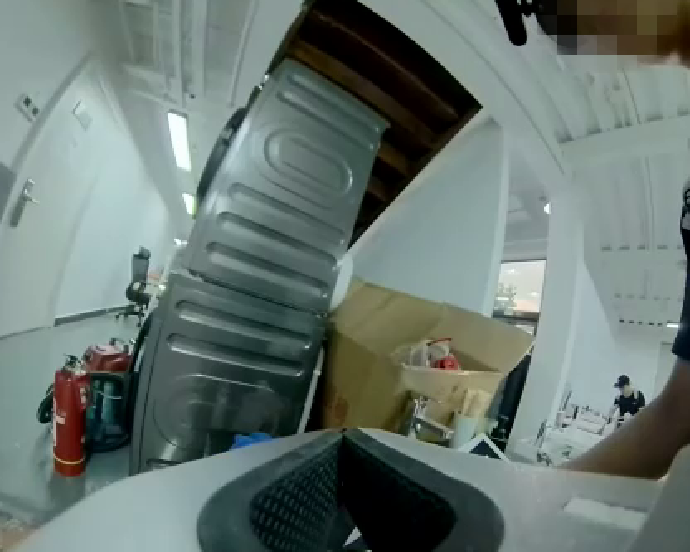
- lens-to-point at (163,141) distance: 269 cm.
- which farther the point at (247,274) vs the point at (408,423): The point at (247,274).
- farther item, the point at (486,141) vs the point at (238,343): The point at (486,141).
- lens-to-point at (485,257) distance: 130 cm.
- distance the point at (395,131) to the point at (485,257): 107 cm.
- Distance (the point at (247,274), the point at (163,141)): 340 cm.
